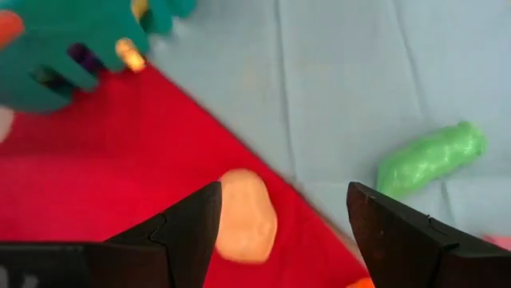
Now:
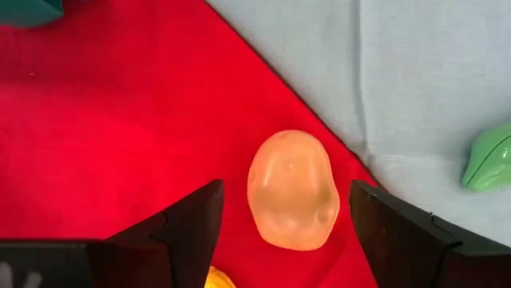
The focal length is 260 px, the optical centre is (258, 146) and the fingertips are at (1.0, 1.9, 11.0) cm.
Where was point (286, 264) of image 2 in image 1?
[241, 275]
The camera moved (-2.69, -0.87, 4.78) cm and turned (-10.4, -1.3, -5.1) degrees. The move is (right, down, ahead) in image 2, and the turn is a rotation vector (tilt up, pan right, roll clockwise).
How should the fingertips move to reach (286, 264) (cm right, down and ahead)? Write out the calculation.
Same point in image 1: (241, 275)
Lens distortion: small
Corrected for the turn = (241, 275) rotated by (10.4, 1.3, 5.1) degrees = (239, 219)
Parallax in x = 239 - 286 = -47 px
Pixels from centre = 239 - 258 = -19 px
Depth = (focal length × move right - pixels from centre × move ahead) / parallax = (260 × (-2.69) - (-19) × 4.78) / (-47) = (-699.4 - (-90.82)) / (-47) = -608.58 / (-47) = 12.9 cm
Right of the camera = (x - centre x) × depth / focal length = (286 - 258) × 12.9 / 260 = 1.4 cm
Down from the camera = (y - centre y) × depth / focal length = (264 - 146) × 12.9 / 260 = 5.9 cm
From the fingertips = (right, down, depth) - fingertips = (1.4, 5.9, 12.9) - (1.0, 1.9, 11.0) = (0.4, 4.0, 1.9) cm
Between the fingers? no
